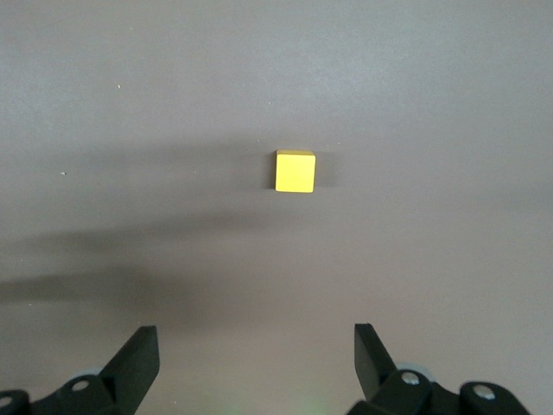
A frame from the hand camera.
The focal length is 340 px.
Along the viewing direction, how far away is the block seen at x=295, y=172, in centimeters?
It's 44.7 centimeters away.

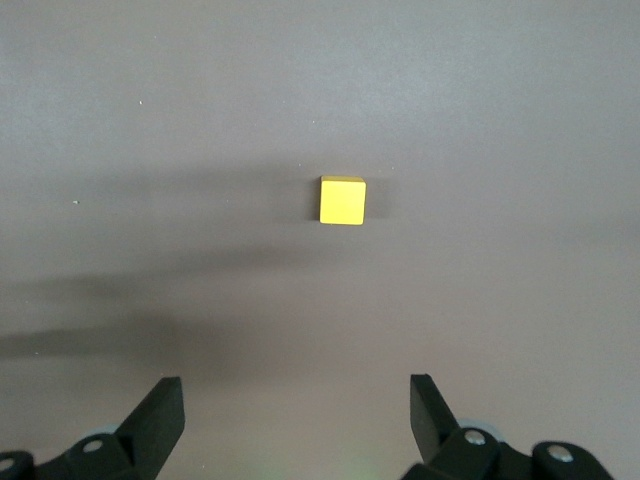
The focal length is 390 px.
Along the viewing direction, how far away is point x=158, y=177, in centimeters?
It's 48.0 centimeters away.

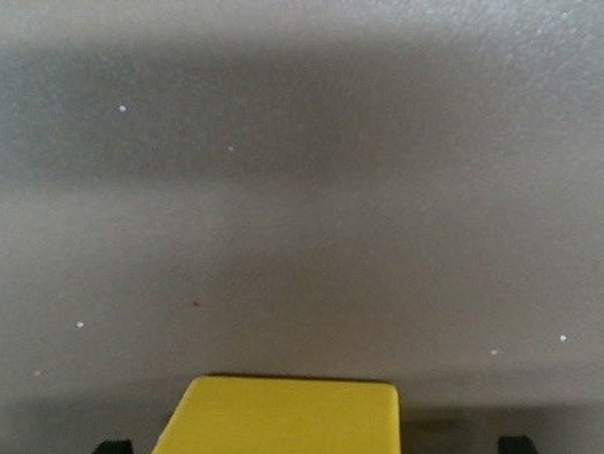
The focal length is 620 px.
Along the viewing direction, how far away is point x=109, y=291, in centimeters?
It's 15.5 centimeters away.

